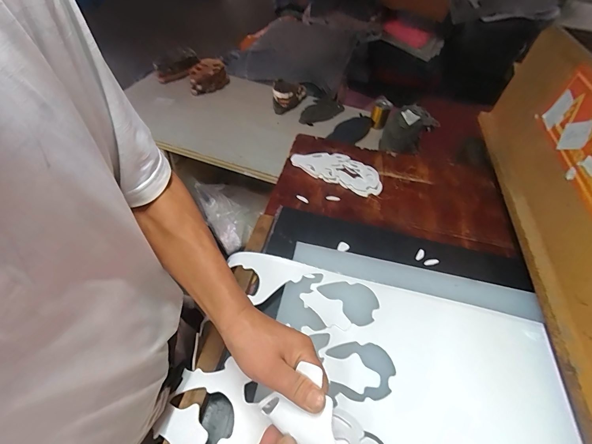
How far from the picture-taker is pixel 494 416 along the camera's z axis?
471 mm

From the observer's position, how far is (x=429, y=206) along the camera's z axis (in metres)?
0.774

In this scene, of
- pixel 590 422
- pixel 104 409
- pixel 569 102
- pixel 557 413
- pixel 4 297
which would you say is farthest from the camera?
pixel 569 102

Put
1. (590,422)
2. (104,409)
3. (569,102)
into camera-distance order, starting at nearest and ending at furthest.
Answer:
(104,409)
(590,422)
(569,102)

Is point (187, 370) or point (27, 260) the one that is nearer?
point (27, 260)

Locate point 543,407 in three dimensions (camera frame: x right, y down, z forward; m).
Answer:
(0.375, 0.282, 0.475)

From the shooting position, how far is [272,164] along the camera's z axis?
3.366ft

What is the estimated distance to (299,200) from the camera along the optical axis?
0.762 metres

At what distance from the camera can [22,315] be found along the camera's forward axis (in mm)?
205

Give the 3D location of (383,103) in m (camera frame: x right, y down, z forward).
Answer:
(0.335, -0.456, 1.202)

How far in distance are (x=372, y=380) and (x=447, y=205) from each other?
491 mm

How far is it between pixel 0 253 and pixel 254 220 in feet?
3.895

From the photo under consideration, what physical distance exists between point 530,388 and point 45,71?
0.709 meters

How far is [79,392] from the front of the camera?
0.258 meters

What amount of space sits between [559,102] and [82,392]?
891 mm

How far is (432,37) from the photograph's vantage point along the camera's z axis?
7.594 feet

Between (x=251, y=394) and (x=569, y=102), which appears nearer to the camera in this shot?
(x=251, y=394)

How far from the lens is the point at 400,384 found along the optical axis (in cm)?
47.2

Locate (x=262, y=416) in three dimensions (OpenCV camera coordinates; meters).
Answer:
(-0.046, 0.266, 0.427)

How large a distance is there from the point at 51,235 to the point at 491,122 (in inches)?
41.04

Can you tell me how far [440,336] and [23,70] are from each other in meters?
0.605

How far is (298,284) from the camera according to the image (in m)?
0.571

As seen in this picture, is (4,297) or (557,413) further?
(557,413)
